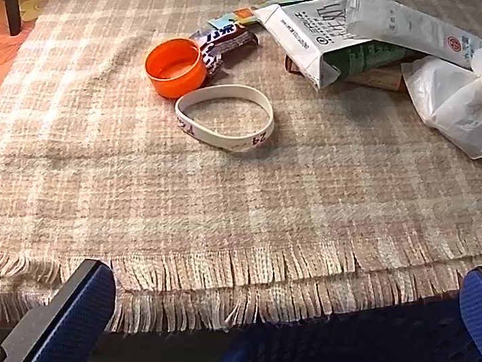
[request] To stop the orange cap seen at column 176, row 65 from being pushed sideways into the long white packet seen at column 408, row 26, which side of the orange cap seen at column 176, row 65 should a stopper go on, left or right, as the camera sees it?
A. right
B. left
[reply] A
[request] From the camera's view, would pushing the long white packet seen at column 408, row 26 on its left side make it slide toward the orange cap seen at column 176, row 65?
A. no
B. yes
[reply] A
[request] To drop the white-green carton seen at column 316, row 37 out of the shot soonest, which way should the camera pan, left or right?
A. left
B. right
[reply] A
